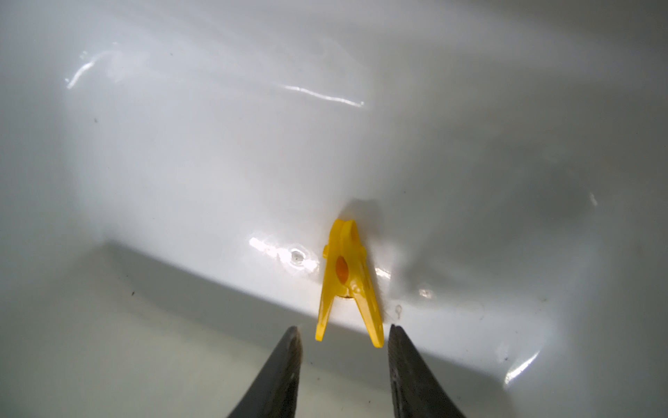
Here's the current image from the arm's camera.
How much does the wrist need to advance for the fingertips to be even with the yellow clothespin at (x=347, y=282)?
1.0cm

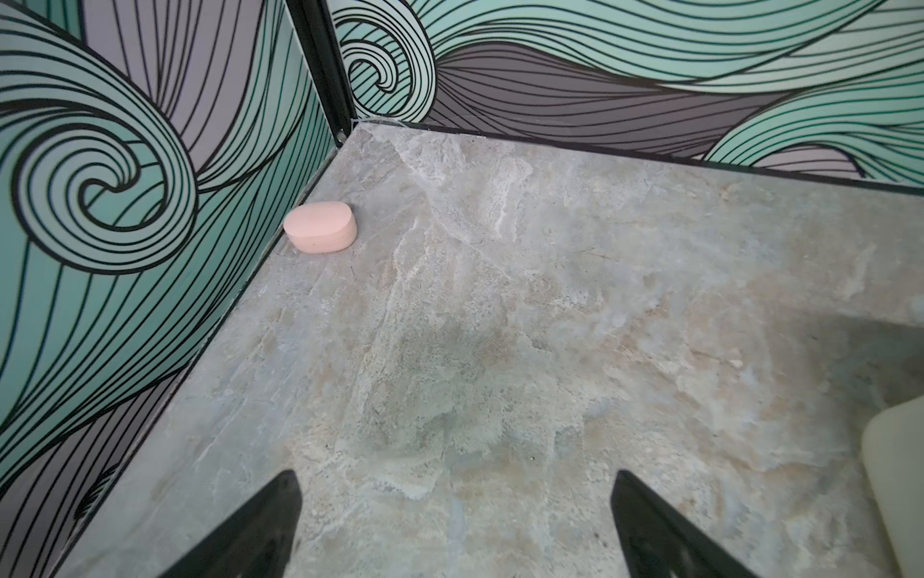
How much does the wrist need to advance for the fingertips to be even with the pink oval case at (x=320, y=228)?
21.2cm

